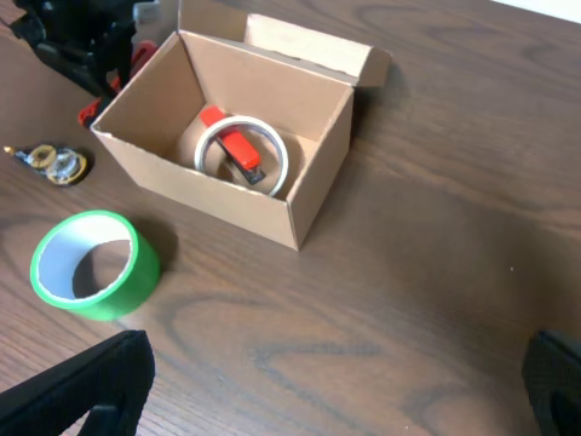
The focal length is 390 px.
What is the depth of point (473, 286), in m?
0.378
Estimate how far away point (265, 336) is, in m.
0.354
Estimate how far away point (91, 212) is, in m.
0.353
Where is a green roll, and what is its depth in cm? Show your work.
Pixel: (95, 228)
Endpoints: (53, 228), (134, 309)
Size in the image = √((134 − 53)² + (309 − 228)²) = 115 px
Actual size ≈ 10.0 cm
Depth = focal length × actual size ÷ size in the image = 390 × 10.0 ÷ 115 = 33.9 cm
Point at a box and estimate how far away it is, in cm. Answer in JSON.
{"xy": [240, 61], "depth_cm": 39.2}
